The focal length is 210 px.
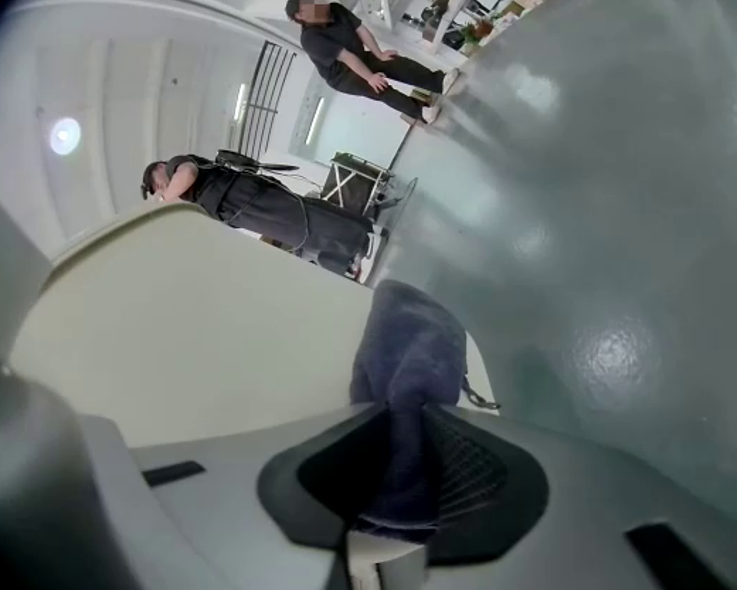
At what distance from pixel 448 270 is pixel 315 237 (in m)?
0.974

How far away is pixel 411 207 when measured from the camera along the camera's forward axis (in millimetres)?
938

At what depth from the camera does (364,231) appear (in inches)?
48.57

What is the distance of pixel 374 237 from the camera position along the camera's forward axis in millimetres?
1231

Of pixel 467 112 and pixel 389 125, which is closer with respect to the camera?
pixel 467 112

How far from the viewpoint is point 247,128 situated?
3915mm

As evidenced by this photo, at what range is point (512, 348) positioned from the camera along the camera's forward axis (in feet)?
0.601

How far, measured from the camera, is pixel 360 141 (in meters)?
4.580

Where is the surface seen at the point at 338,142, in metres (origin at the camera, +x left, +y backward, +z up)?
(0.847, -4.669, 3.729)

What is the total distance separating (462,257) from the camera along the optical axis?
0.349m

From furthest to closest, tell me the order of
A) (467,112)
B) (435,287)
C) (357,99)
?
1. (357,99)
2. (467,112)
3. (435,287)

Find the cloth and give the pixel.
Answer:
(408, 355)

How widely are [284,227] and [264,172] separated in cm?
44.6

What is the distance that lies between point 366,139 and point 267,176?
457.1 centimetres

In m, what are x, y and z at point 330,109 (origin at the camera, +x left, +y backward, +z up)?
(1.028, -4.170, 4.339)

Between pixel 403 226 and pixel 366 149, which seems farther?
pixel 366 149

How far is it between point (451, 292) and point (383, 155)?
556.9cm

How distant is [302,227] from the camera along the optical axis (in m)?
1.167
